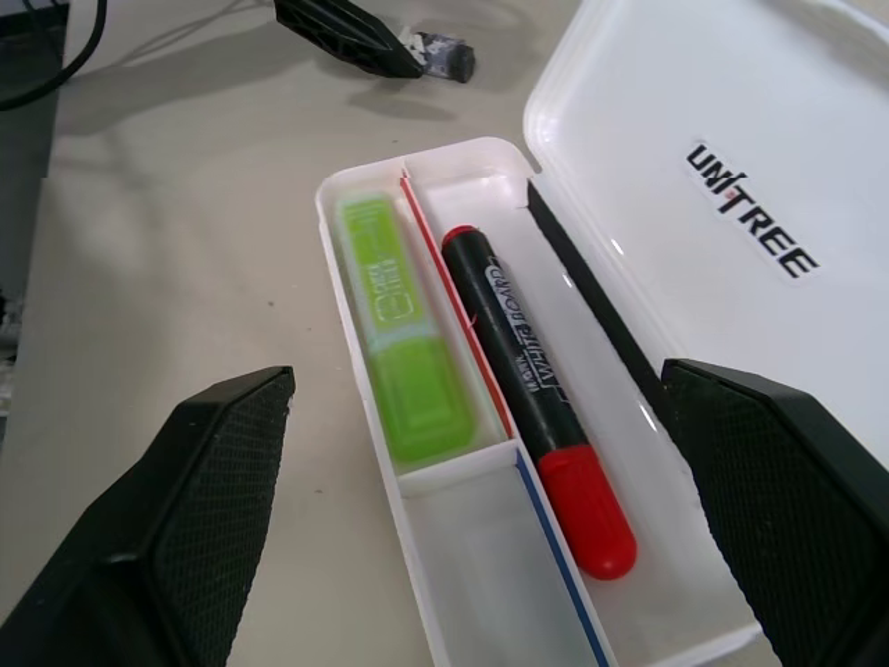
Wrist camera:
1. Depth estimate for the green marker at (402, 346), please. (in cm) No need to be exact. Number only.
18
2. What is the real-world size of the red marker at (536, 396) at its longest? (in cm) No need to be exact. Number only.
13
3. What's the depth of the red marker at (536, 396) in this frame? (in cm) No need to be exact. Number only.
17
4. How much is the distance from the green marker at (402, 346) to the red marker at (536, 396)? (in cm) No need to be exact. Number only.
5
